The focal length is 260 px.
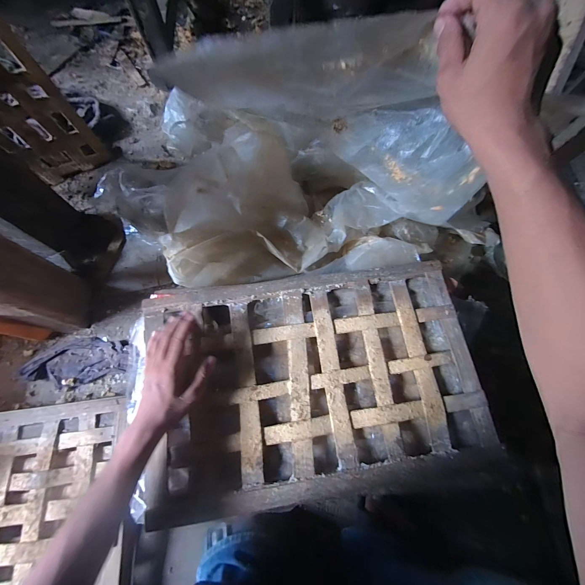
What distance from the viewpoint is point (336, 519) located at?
0.504 meters

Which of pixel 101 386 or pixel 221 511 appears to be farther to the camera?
pixel 101 386

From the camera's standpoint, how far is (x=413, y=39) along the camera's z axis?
10.71 inches

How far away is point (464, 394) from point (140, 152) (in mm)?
962

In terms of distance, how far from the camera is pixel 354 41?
0.262 metres

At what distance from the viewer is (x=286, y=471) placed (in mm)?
396

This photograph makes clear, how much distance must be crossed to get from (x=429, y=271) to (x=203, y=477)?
51.0 cm

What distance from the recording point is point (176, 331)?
39.1cm

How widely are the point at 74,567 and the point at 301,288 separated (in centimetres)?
42.9

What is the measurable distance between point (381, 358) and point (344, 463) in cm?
17.0

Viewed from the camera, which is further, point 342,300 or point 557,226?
point 342,300

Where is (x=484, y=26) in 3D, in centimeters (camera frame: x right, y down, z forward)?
(14.9, -20.6, 20.2)

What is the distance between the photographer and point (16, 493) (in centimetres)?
47.1

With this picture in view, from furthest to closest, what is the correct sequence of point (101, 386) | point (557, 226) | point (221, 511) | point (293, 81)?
1. point (101, 386)
2. point (221, 511)
3. point (293, 81)
4. point (557, 226)

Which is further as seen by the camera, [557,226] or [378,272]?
[378,272]

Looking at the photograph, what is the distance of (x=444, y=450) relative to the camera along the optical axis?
0.404 m

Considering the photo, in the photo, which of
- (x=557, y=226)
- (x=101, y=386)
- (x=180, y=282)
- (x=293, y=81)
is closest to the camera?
(x=557, y=226)

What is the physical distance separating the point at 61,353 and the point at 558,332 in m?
0.798

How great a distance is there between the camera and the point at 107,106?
2.448 feet

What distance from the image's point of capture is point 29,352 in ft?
1.866

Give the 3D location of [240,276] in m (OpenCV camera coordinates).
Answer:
(-0.112, -0.034, 0.557)

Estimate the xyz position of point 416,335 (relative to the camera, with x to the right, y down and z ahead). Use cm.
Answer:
(21.8, 7.5, 45.9)

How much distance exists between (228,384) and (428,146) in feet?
1.663
